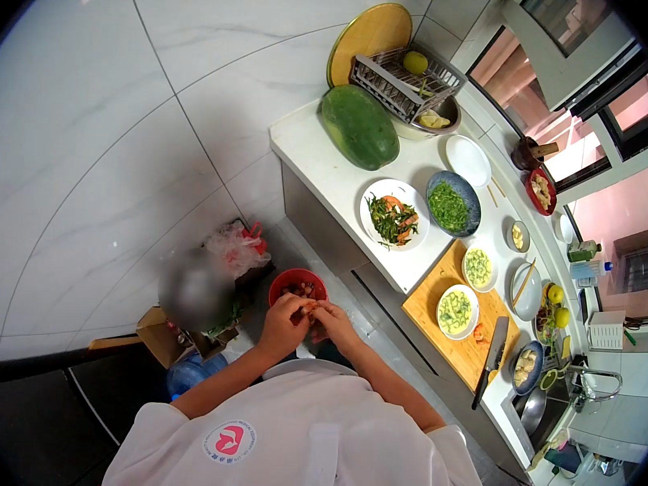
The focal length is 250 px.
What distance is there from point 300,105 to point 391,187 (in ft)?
1.186

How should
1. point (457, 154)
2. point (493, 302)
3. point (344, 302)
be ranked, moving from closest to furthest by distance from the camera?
point (493, 302) → point (457, 154) → point (344, 302)

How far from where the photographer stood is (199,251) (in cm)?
97.1

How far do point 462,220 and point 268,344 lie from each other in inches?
24.25

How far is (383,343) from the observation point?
1.496 meters

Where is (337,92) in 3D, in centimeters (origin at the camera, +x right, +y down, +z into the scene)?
(3.8, -42.6, 61.2)

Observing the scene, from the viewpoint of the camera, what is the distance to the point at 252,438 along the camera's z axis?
166mm

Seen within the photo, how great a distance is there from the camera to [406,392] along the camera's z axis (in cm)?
36.6

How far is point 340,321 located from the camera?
444mm

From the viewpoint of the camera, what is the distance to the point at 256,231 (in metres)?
0.981

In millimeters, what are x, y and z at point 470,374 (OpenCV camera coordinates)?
(449, 393, 584)

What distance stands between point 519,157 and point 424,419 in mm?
871

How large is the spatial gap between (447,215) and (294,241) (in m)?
1.074

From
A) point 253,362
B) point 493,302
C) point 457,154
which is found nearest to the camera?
point 253,362

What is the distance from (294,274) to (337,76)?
981 millimetres

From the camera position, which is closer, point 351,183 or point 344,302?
point 351,183

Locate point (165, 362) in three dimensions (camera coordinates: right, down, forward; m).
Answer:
(-0.837, 0.618, 1.004)

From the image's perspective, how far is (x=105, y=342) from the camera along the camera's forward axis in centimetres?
61.8

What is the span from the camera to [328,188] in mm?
667

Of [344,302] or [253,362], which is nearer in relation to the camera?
[253,362]

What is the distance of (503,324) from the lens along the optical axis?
2.128ft

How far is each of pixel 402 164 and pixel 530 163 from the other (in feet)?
1.627
